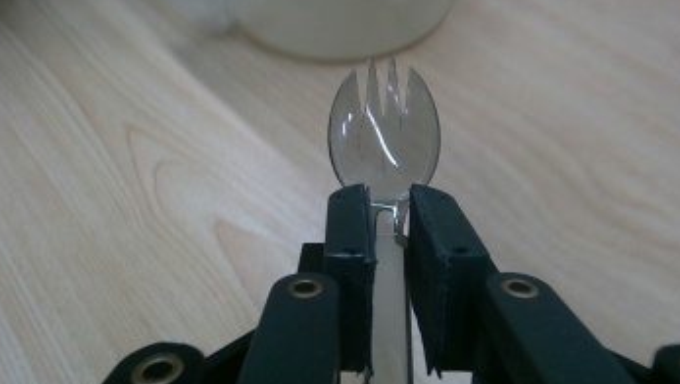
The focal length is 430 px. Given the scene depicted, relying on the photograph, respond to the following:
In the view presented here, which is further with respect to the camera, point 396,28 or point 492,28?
point 492,28

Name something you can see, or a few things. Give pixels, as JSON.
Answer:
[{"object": "clear plastic spork", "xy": [385, 140]}]

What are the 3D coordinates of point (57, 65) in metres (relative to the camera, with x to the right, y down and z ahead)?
(-0.151, -0.068, 0.231)

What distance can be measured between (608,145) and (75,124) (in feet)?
0.818

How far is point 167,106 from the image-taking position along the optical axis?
0.694 ft

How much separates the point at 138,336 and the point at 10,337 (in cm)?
4.6

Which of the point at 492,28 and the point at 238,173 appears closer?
the point at 238,173

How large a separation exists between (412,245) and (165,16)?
22.6 cm

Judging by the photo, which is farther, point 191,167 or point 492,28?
point 492,28

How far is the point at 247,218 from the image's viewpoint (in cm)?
17.6

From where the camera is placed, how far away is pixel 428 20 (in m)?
0.216

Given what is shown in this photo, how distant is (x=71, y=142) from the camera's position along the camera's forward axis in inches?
7.93

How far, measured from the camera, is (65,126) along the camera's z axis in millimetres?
207

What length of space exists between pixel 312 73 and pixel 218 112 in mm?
52

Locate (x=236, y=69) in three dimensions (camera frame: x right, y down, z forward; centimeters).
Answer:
(-5.4, -6.4, 22.4)

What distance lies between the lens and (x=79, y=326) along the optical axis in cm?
15.5

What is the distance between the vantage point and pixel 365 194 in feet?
0.341

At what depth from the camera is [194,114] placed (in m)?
0.208
